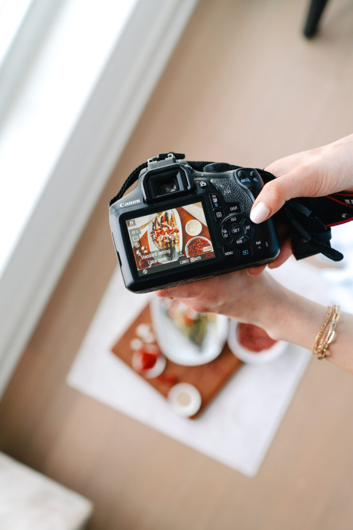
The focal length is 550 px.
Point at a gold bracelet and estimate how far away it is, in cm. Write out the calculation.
Pixel: (326, 332)
Edge pixels: (317, 358), (336, 305)
Size in pixels = √((336 - 317)² + (358 - 305)²) = 56 px
True size ≈ 5.0 cm
Depth = focal length · true size / size in pixels = 550 · 5.0 / 56 = 49.1 cm
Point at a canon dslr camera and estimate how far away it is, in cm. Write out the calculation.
Pixel: (188, 222)
Edge pixels: (112, 234), (271, 219)
Size in pixels = √((271 - 112)² + (234 - 219)²) = 160 px
True size ≈ 12.3 cm
Depth = focal length · true size / size in pixels = 550 · 12.3 / 160 = 42.3 cm
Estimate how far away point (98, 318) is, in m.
0.685
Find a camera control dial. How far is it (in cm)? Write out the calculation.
Pixel: (236, 230)
Edge pixels: (224, 220), (249, 240)
Size in pixels = √((249 - 224)² + (240 - 220)²) = 32 px
True size ≈ 2.5 cm
Depth = focal length · true size / size in pixels = 550 · 2.5 / 32 = 43.0 cm
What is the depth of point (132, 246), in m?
0.423
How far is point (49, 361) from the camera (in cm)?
70.9
